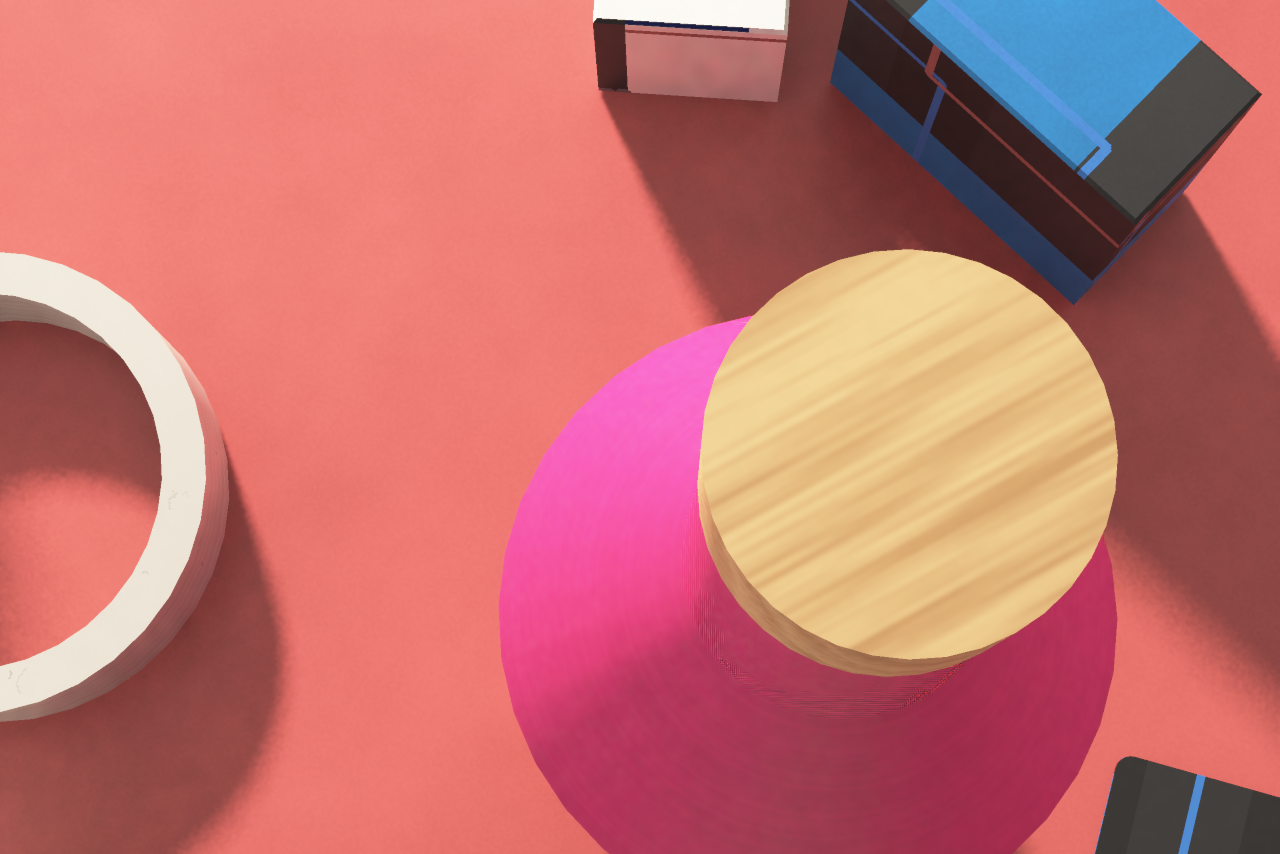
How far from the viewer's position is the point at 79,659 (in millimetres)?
435

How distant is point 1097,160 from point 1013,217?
0.154 ft

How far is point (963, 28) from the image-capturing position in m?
0.416

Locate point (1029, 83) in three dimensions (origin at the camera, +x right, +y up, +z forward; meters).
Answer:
(0.072, 0.064, 0.414)

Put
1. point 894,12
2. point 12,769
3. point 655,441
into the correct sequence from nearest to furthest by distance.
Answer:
point 655,441 → point 894,12 → point 12,769

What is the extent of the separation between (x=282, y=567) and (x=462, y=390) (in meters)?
0.053

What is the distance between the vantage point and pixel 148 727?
1.498 feet

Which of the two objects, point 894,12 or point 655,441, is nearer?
point 655,441

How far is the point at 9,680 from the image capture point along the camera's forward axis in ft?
1.426

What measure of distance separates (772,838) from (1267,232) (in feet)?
0.890

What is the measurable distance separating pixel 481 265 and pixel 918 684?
0.955ft

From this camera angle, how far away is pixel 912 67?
434 millimetres

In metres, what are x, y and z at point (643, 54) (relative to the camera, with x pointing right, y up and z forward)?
(0.001, 0.076, 0.456)

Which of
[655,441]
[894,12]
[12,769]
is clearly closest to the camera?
[655,441]

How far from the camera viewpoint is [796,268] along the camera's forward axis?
1.552ft

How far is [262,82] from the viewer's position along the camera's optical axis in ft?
1.581

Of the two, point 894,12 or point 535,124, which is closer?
point 894,12

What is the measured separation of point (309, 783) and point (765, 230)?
150mm

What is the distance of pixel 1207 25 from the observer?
0.482 meters

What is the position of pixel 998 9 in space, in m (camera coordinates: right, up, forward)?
(0.067, 0.078, 0.416)

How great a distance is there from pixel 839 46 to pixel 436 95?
3.48 inches

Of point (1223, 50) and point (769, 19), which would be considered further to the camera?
point (1223, 50)

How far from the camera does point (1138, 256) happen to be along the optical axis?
1.551 feet
